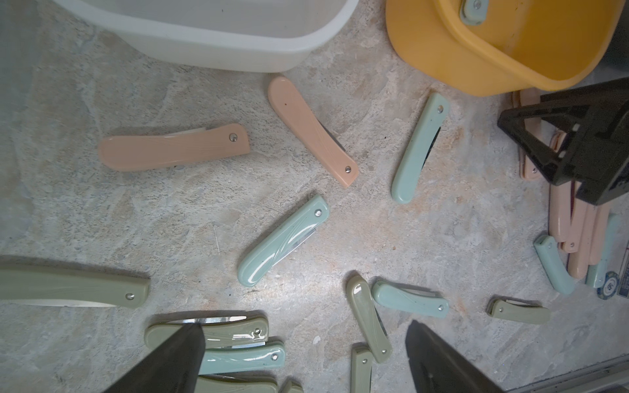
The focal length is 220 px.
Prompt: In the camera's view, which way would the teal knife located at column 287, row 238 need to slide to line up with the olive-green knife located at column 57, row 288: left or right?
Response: left

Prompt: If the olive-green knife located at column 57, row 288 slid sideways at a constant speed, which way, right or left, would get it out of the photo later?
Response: right

